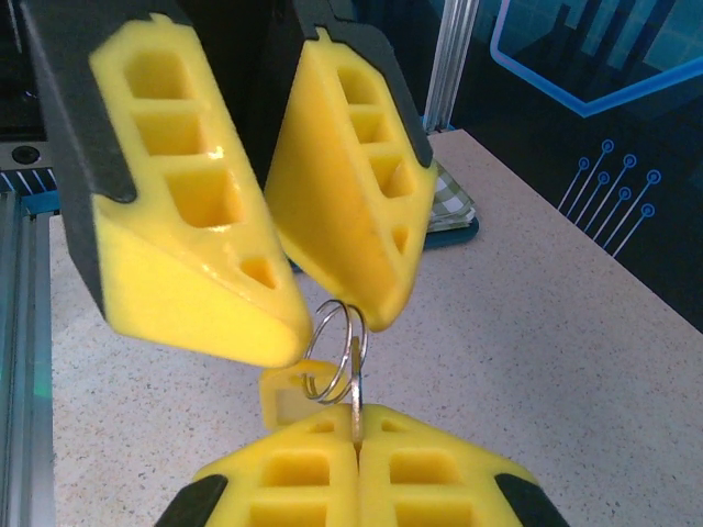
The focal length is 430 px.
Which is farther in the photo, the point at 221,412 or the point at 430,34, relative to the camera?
the point at 430,34

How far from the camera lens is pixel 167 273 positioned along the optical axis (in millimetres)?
65

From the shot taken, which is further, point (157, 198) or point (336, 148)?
point (336, 148)

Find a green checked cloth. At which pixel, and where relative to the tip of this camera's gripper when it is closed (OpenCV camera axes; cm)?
[450, 208], offset (14.4, -12.4, 54.8)

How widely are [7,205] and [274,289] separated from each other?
2.356 ft

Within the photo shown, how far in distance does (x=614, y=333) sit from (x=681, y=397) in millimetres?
92

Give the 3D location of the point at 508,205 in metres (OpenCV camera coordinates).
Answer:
(0.241, -0.097, 0.669)

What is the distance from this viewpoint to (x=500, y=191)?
0.694 meters

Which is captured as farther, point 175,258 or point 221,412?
point 221,412

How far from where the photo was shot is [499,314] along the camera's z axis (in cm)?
52.4

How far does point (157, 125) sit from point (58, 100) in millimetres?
13

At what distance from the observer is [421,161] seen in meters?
0.099

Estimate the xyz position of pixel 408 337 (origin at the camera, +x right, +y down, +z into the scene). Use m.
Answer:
(0.063, 0.080, 0.494)

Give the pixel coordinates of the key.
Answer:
(355,392)

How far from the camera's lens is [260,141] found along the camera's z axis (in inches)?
4.79

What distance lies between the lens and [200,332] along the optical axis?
0.243ft

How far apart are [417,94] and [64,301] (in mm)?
680

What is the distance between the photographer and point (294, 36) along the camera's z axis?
0.319 ft

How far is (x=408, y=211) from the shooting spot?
0.304 ft

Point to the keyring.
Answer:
[313,349]
